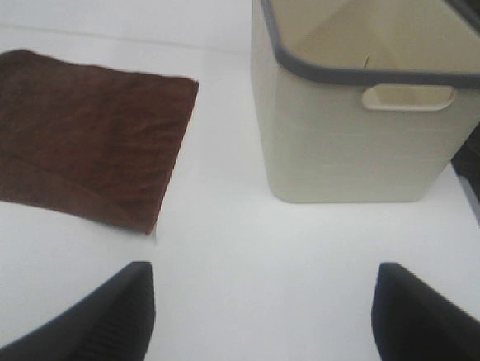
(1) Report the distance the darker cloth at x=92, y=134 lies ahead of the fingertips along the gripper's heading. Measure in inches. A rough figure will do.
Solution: Approximately 13 in.
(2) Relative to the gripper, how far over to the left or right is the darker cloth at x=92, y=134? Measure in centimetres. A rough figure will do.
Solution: Probably 18 cm to the left.
